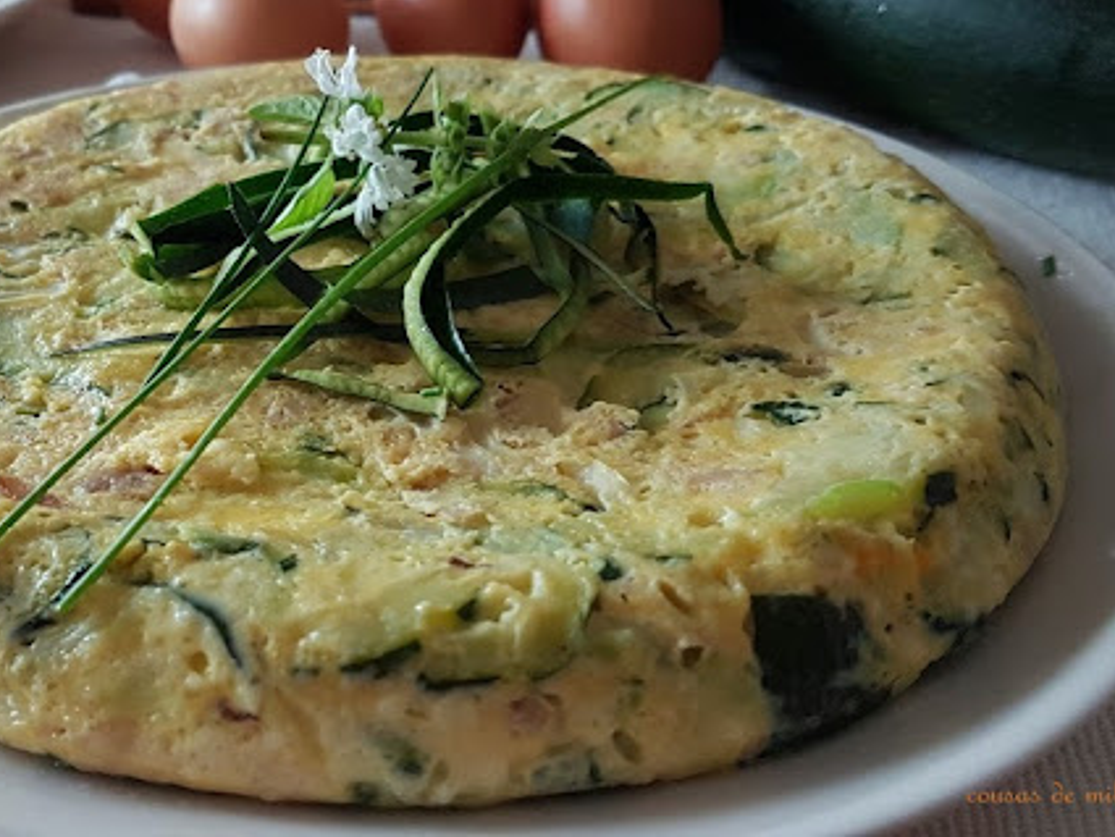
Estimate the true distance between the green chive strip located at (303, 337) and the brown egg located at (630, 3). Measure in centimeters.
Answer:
About 25.8 centimeters
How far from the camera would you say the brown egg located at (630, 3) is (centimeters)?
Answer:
About 63.4 centimeters
